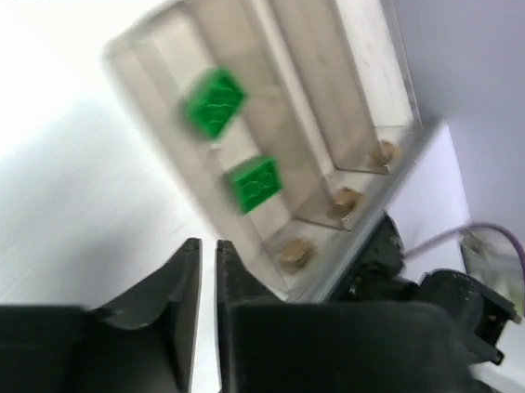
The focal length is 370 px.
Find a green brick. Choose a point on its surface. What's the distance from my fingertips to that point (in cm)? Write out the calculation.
Where the fingertips would meet: pixel (208, 248), depth ≈ 14.9 cm
Green brick: pixel (254, 179), depth ≈ 30.2 cm
Forward = object depth - fingertip depth = 30.2 - 14.9 = 15.3 cm
Right of the fingertips ≈ 3.2 cm
Down from the fingertips ≈ -3.9 cm
Total distance = sqrt(forward^2 + right^2 + down^2) = sqrt(15.3^2 + 3.2^2 + (-3.9)^2) = 16.1 cm
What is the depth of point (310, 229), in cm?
34.7
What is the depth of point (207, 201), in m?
0.30
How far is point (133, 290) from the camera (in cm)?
9.2
